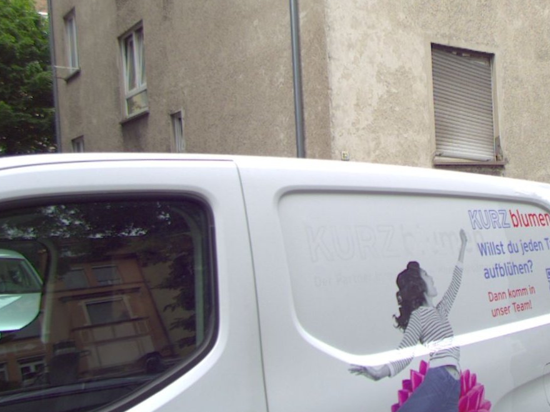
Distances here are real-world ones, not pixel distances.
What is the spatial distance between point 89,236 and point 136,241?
0.17 metres

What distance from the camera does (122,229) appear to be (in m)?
1.54

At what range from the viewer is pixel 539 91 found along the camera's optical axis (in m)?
10.1

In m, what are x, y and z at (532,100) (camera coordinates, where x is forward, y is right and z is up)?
(9.98, 4.30, 1.70)

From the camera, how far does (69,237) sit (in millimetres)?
1462

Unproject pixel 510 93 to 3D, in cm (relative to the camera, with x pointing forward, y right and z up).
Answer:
(967, 381, 175)

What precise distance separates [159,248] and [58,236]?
396 mm

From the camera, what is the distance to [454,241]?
6.78 ft

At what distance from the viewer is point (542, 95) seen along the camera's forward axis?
1014cm

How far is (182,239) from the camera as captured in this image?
1.66 meters

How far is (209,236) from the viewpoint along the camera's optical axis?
68.0 inches

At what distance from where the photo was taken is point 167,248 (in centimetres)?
184

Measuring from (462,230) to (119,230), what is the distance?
1.17 m

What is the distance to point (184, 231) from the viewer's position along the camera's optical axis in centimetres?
163

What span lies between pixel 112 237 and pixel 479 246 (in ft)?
4.56

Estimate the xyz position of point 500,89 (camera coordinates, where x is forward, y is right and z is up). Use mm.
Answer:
(9548, 3584, 1781)
